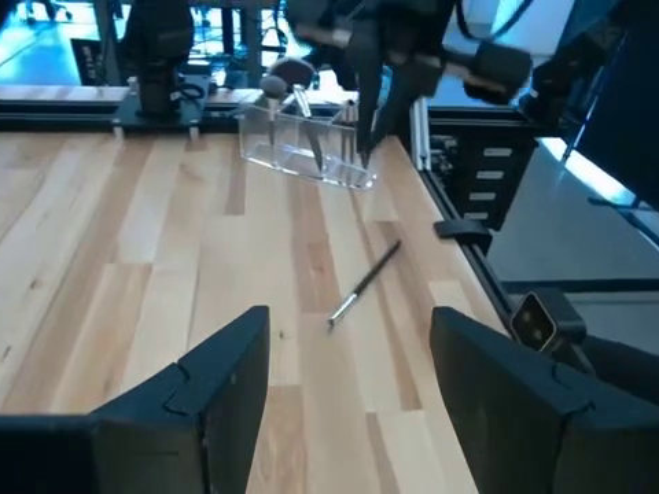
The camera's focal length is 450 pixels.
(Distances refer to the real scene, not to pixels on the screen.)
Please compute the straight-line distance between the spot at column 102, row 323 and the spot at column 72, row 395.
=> 2.8 inches
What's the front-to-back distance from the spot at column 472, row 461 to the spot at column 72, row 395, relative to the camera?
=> 8.9 inches
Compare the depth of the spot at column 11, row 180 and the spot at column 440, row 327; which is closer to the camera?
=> the spot at column 440, row 327
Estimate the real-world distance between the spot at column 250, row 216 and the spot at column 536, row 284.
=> 61.7 inches
